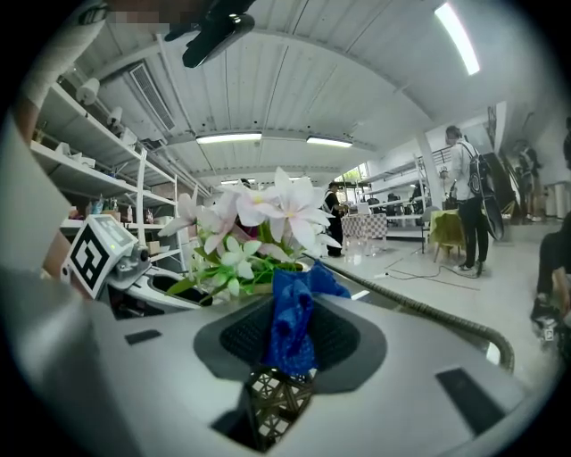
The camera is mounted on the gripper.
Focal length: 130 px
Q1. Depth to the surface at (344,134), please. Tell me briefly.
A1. I'd estimate 2.92 m.

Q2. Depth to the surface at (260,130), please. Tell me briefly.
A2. I'd estimate 2.50 m.

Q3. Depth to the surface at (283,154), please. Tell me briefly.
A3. I'd estimate 3.73 m.

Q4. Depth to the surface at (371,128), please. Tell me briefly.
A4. I'd estimate 2.59 m.

